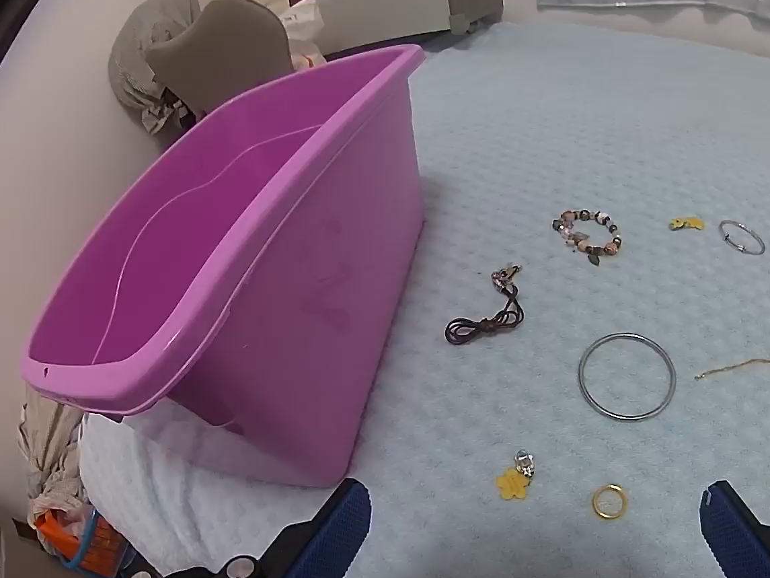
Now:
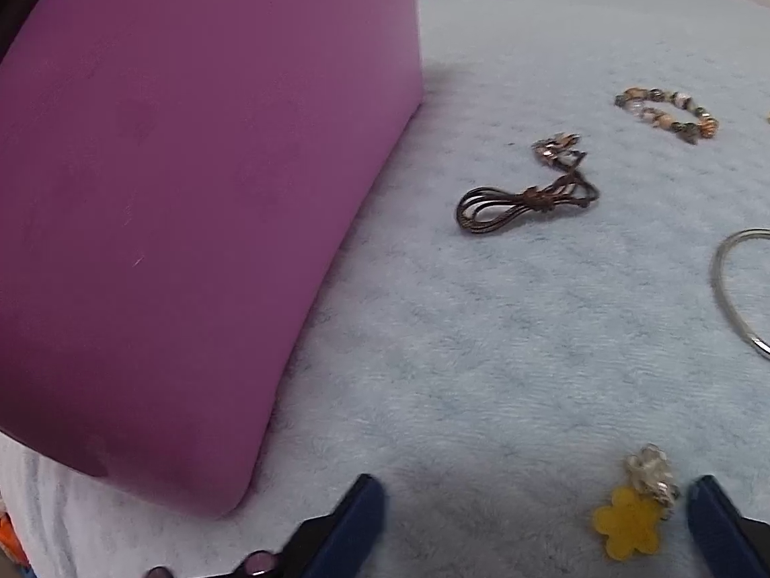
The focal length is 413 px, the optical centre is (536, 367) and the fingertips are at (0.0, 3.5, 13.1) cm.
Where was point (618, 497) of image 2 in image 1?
[509, 472]
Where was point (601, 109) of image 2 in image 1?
[542, 234]
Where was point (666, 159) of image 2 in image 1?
[574, 281]
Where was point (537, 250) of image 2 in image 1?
[487, 354]
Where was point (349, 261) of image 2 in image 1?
[390, 354]
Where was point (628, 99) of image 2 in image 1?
[562, 222]
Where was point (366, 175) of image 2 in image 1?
[393, 297]
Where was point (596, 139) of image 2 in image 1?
[532, 266]
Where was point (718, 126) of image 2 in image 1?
[621, 243]
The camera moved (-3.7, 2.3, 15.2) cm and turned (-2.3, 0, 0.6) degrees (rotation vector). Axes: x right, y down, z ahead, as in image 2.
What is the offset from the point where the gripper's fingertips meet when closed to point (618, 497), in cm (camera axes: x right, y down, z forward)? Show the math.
Match in image 1: (509, 472)
Lens distortion: small
Corrected for the turn = (509, 472) rotated by (2.3, 0, -0.6) degrees = (510, 455)
Disparity in x = 510 − 618 = -108 px
Pixels from centre = 510 − 536 = -26 px
Depth = (focal length × move right − pixels from centre × move ahead) ÷ disparity = (413 × (-3.7) − (-26) × 15.2) ÷ (-108) = (-1528.1 − (-395.2)) ÷ (-108) = -1132.9 ÷ (-108) = 10.5 cm
Right of the camera ≈ 2.2 cm
Down from the camera ≈ 3.5 cm
Offset = (right, down, depth) − fingertips = (2.2, 3.5, 10.5) − (0.0, 3.5, 13.1) = (2.2, 0.0, -2.6) cm
Between the fingers? maybe
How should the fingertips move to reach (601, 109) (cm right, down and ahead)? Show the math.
Match in image 1: (542, 234)
Lens distortion: too large to triangulate
Estimated depth ≈ 22.3 cm
Right of the camera ≈ 4.1 cm
Down from the camera ≈ -16.4 cm
Offset = (right, down, depth) − fingertips = (4.1, -16.4, 22.3) − (0.0, 3.5, 13.1) = (4.1, -19.9, 9.2) cm
Between the fingers? no
